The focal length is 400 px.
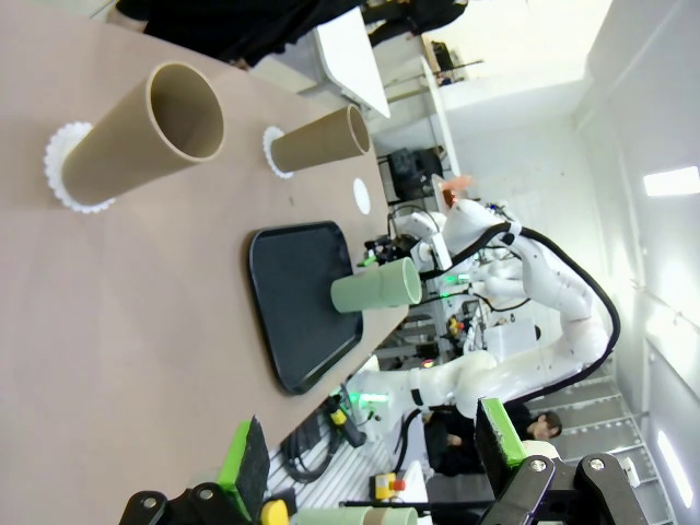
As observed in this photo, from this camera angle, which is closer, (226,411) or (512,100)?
(226,411)

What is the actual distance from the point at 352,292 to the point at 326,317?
69 mm

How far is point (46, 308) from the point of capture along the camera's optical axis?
0.904 ft

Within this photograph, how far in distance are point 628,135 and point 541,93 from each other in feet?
3.38

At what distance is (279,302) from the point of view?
1.997 ft

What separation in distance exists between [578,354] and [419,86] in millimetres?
3624

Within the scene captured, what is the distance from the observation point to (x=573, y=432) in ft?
11.94

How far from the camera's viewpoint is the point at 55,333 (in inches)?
11.01

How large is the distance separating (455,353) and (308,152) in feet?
7.51

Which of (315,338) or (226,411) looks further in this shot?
(315,338)

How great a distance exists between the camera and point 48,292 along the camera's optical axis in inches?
11.03

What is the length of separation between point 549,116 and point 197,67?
468.5cm

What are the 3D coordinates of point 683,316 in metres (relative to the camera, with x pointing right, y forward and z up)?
(2.751, 2.439, -0.399)

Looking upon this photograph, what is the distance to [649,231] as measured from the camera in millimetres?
2929

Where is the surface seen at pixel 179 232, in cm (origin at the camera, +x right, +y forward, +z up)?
(-20.1, 44.7, 4.3)

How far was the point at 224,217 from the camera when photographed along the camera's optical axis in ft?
1.73

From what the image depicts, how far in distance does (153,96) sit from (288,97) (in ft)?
1.64

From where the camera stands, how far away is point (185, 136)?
0.32m

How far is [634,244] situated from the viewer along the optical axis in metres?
3.27

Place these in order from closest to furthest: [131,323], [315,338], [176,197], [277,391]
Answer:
[131,323] → [176,197] → [277,391] → [315,338]

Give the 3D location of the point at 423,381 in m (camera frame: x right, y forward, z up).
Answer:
(0.208, 1.059, -0.311)

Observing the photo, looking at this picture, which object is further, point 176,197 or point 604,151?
point 604,151

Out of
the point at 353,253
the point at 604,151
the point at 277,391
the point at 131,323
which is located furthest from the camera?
the point at 604,151
